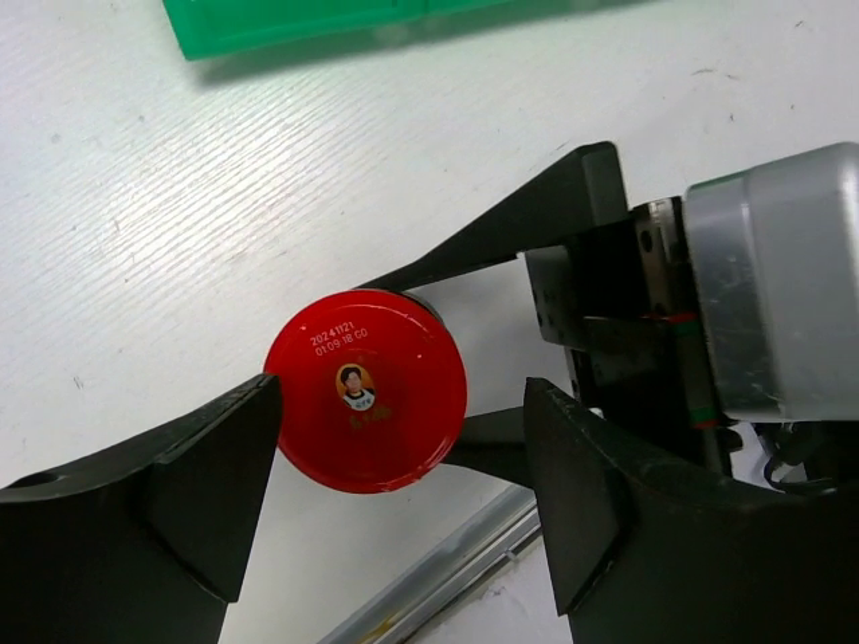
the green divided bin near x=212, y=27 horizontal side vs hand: left
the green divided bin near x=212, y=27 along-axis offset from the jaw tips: 0.166 m
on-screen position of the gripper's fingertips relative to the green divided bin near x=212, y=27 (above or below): below
